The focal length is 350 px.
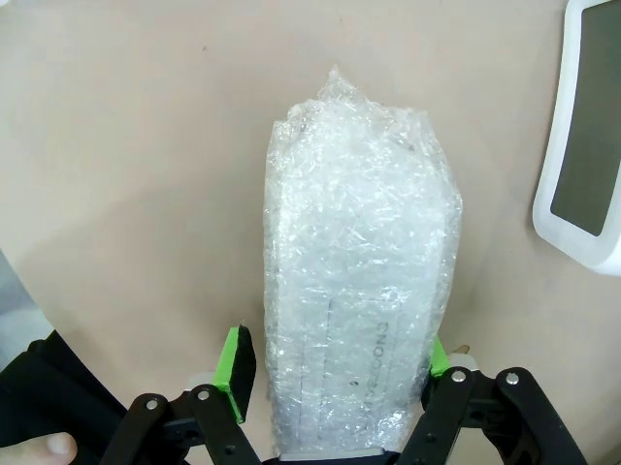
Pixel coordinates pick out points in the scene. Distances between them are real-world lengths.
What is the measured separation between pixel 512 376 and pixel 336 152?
86 mm

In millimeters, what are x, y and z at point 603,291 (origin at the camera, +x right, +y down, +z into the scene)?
(194, 37, 171)

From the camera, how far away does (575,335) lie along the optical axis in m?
0.183

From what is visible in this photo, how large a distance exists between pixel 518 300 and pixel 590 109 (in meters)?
0.115

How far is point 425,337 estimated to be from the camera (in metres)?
0.101

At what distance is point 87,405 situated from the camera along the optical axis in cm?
25.9

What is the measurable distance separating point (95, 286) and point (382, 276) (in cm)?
19.3

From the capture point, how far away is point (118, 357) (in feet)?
0.712

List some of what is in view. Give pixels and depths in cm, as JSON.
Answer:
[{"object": "wrapped clock", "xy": [359, 252], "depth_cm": 9.3}]

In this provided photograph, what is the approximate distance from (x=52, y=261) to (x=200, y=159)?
0.454ft

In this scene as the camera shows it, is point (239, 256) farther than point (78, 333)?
No

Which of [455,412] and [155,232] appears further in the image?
[155,232]

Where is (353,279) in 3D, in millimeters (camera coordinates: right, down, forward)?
(12, 12, 95)

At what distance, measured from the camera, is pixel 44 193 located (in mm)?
183

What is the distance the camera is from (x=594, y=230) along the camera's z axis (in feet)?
0.347

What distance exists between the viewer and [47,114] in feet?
0.545

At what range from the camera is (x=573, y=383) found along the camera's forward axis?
0.195 meters
